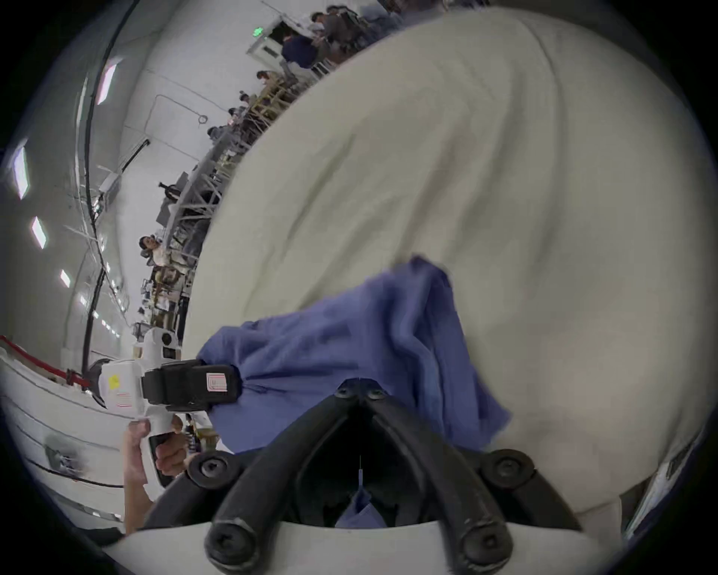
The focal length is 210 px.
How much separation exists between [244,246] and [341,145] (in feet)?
1.137

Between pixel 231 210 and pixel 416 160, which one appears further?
pixel 231 210

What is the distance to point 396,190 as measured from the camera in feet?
0.780

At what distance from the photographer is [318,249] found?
0.295 m

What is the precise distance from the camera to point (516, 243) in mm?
145

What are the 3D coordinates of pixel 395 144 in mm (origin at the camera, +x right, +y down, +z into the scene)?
(53, -210, 263)

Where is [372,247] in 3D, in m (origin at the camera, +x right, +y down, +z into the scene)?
(0.015, -0.046, 0.237)

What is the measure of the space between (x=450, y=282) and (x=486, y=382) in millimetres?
90

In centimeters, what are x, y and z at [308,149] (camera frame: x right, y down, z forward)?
(-12.5, -34.4, 44.8)

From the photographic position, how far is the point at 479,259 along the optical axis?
163mm

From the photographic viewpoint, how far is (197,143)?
4.971 metres

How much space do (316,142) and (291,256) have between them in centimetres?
32.0

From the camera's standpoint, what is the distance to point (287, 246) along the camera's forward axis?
1.159 ft

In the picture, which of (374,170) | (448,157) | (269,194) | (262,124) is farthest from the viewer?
(262,124)

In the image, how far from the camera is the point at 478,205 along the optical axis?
0.172m

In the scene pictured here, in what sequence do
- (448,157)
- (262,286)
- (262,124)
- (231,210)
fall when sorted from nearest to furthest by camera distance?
(448,157) → (262,286) → (231,210) → (262,124)

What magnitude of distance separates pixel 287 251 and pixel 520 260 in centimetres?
33.0

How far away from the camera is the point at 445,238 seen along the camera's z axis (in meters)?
0.186

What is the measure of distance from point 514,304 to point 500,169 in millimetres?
137

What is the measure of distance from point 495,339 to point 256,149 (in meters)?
1.440

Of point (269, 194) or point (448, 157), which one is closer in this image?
point (448, 157)

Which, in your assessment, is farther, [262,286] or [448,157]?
[262,286]

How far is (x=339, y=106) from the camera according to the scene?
450mm
